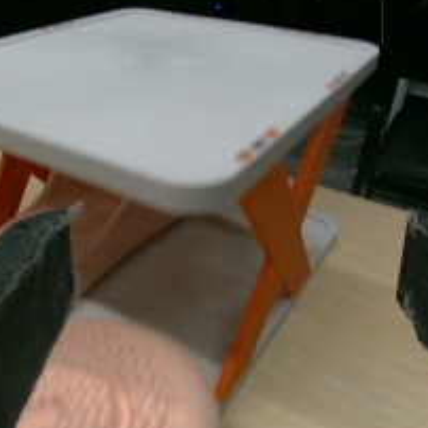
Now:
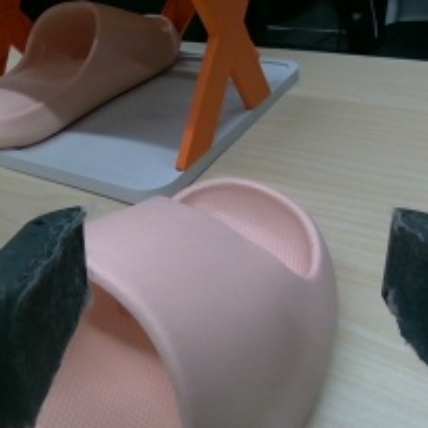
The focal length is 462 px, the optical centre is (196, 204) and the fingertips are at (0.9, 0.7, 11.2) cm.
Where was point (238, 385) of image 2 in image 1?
out of view
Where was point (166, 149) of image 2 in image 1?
[199, 357]
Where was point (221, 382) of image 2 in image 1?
out of view
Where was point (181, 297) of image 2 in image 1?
out of view
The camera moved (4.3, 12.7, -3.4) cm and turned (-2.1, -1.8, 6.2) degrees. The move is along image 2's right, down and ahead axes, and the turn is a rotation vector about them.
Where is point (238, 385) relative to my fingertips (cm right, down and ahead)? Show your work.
Same point in image 1: out of view, so can't triangulate
Estimated depth ~ 13.6 cm
Right of the camera = (x - centre x) * depth / focal length = (238 - 196) * 13.6 / 462 = 1.2 cm
Down from the camera = (y - centre y) * depth / focal length = (385 - 204) * 13.6 / 462 = 5.3 cm
From the fingertips = (right, down, depth) - fingertips = (1.2, 5.3, 13.6) - (0.9, 0.7, 11.2) = (0.3, 4.6, 2.4) cm
Between the fingers? no
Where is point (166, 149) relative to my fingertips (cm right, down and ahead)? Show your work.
Same point in image 1: (199, 357)
Lens distortion: small
With the camera's turn undone = (199, 357) rotated by (2.1, 1.8, -6.2) degrees = (229, 337)
Disparity in y = 337 - 149 = 188 px
Pixels from centre = 337 - 204 = 133 px
Depth = (focal length * move down - pixels from centre * move ahead) / disparity = (462 * 12.7 - 133 * (-3.4)) / 188 = (5867.4 - (-452.2)) / 188 = 6319.6 / 188 = 33.6 cm
Right of the camera = (x - centre x) * depth / focal length = (166 - 196) * 33.6 / 462 = -2.2 cm
Down from the camera = (y - centre y) * depth / focal length = (149 - 204) * 33.6 / 462 = -4.0 cm
From the fingertips = (right, down, depth) - fingertips = (-2.2, -4.0, 33.6) - (0.9, 0.7, 11.2) = (-3.1, -4.7, 22.4) cm
Between the fingers? no
